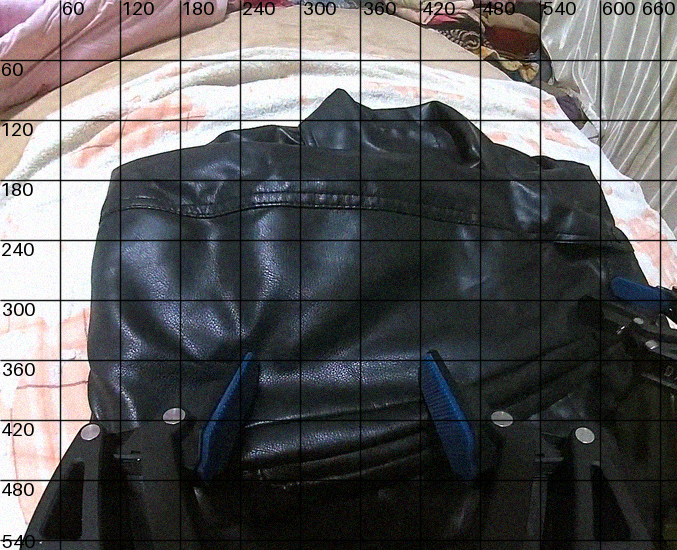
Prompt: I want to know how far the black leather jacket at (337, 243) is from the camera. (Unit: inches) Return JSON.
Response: {"answer_in": 5.4}

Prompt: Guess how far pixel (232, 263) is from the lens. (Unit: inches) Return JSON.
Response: {"answer_in": 4.8}

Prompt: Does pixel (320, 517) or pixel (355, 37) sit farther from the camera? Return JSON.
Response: {"answer": "pixel (355, 37)"}

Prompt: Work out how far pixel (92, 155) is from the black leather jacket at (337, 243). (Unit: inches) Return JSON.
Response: {"answer_in": 10.3}

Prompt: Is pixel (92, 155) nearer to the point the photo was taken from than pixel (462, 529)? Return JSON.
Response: {"answer": false}

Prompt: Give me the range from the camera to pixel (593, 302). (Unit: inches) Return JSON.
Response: {"answer_in": 5.5}

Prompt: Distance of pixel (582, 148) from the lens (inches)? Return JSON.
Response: {"answer_in": 16.3}

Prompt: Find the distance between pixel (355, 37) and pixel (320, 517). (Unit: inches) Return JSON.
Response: {"answer_in": 34.2}

